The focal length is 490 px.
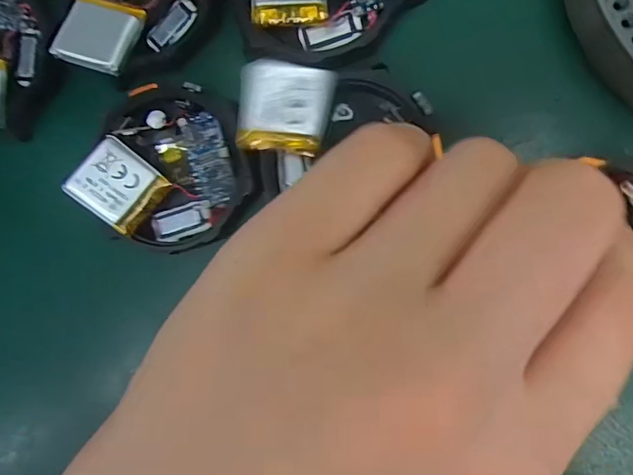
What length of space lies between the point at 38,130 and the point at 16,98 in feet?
0.037

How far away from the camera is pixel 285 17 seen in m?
0.136

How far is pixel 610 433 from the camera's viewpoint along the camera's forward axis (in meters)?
0.132

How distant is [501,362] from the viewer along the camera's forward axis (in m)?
0.078

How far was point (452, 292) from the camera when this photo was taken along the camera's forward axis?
0.269 ft

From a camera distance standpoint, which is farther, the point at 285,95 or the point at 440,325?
the point at 285,95

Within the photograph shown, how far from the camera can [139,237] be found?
14.6 cm

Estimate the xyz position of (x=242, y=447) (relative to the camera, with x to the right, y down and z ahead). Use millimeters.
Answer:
(-13, 37, 87)

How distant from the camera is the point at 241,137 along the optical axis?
135mm

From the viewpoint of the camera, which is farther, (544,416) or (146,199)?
(146,199)

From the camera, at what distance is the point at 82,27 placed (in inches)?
5.55

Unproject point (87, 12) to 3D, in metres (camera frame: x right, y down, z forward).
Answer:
(-0.067, -0.065, 0.143)

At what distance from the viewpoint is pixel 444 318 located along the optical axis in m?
0.081

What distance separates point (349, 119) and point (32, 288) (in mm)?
115

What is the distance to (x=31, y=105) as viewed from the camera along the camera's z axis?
0.157 meters

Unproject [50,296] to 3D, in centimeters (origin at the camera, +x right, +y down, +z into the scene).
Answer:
(-9.6, 2.1, 17.6)

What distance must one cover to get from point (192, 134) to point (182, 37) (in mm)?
29

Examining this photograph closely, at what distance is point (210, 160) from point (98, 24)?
1.98 inches

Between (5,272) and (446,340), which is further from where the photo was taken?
(5,272)

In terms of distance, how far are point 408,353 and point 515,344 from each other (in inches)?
0.68
